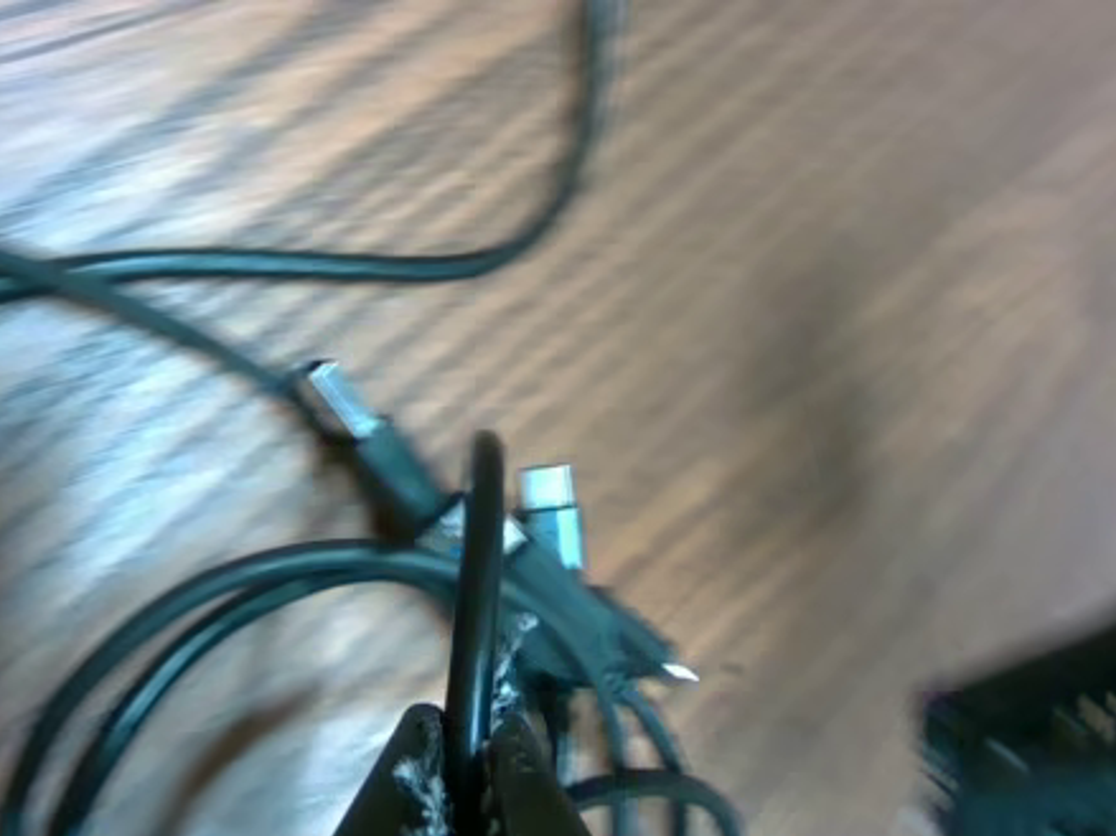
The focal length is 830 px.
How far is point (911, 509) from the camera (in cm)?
23.5
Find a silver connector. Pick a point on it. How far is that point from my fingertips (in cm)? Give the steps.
Where the fingertips would meet: at (469, 751), depth ≈ 9.5 cm
Silver connector: at (326, 392), depth ≈ 14.0 cm
Ahead = object depth - fingertip depth = 14.0 - 9.5 = 4.5 cm
Right of the fingertips ≈ -2.4 cm
Down from the fingertips ≈ -4.5 cm
Distance = sqrt(ahead^2 + right^2 + down^2) = sqrt(4.5^2 + (-2.4)^2 + (-4.5)^2) = 6.8 cm
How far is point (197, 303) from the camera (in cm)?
13.2
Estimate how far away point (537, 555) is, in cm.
14.7
